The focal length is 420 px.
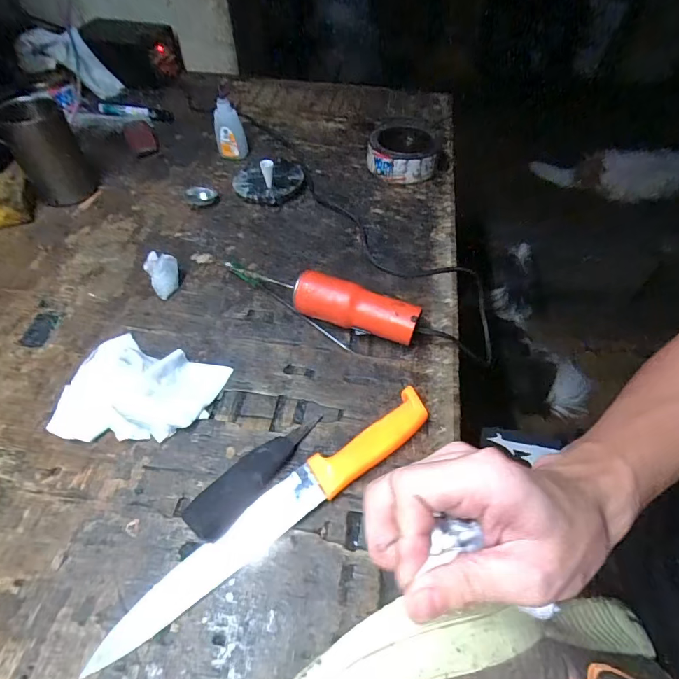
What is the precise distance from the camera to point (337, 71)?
0.92 metres

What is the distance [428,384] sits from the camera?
15.81 inches

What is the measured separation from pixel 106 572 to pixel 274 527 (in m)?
0.12

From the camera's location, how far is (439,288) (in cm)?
48.4

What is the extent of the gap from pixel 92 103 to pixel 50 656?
836 mm

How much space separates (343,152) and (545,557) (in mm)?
636

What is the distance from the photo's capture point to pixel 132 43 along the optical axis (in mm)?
793

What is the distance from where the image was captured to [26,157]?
1.824 ft

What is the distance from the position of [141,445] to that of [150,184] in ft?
1.37

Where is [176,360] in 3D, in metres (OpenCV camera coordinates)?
(-0.154, 0.020, 0.400)

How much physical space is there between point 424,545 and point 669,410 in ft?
0.64

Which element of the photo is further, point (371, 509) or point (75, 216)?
point (75, 216)

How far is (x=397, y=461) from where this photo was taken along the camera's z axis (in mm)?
354

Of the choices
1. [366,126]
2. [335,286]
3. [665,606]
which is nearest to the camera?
[665,606]

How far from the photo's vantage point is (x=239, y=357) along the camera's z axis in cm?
41.9

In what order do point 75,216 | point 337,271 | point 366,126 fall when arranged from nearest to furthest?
point 337,271, point 75,216, point 366,126

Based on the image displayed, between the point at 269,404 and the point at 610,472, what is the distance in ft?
0.87

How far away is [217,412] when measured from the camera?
38.2 centimetres

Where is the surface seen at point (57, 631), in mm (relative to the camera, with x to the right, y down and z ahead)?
(-185, 192, 277)

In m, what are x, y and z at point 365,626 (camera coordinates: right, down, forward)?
(0.011, 0.122, 0.179)

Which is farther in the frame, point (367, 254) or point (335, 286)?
point (367, 254)

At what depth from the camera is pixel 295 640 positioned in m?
0.28

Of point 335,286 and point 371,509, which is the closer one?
point 371,509
